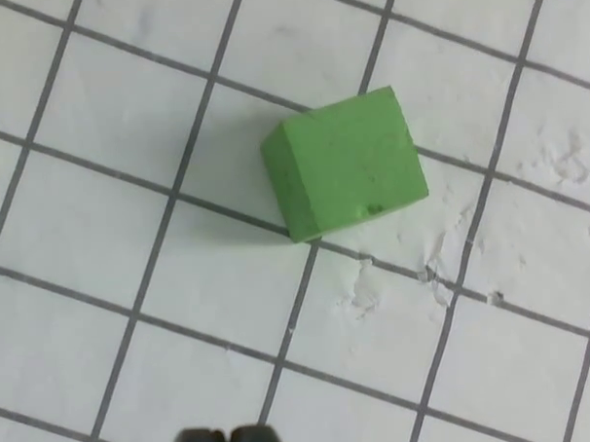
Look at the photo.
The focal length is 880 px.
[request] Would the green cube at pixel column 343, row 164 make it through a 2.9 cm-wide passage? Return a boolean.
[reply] False
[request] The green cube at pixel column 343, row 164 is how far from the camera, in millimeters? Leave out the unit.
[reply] 253
